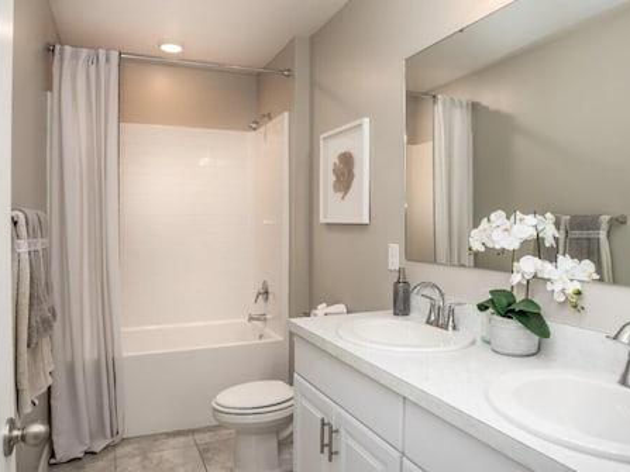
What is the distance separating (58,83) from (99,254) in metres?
0.98

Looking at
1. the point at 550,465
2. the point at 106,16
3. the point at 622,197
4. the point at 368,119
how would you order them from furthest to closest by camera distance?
the point at 106,16, the point at 368,119, the point at 622,197, the point at 550,465

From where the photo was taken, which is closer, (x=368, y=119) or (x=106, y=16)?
(x=368, y=119)

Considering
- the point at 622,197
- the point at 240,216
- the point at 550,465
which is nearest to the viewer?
the point at 550,465

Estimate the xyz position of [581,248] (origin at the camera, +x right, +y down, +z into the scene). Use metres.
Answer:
(0.76, 0.04, 1.37)

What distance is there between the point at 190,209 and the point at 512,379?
3.15m

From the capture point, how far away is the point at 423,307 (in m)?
2.01

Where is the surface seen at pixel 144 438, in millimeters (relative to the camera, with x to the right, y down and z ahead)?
(-1045, 1242, 2896)

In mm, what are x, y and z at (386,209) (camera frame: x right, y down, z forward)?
(343, -129, 2280)

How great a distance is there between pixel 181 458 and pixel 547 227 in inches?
89.8

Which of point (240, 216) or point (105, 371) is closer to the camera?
point (105, 371)

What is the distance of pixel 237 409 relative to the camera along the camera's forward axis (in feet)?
7.72

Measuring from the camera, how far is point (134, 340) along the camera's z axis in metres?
3.60

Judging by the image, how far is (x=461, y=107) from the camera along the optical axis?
184 centimetres

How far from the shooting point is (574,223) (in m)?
1.39

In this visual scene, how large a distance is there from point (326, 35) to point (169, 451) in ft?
8.61

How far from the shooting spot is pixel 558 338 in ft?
4.58

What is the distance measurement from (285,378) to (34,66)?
2.32 meters

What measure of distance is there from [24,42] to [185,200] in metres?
1.97

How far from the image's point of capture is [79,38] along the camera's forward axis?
3.17 meters

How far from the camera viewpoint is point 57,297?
102 inches

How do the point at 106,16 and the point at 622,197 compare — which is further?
the point at 106,16

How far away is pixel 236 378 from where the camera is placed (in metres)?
3.14
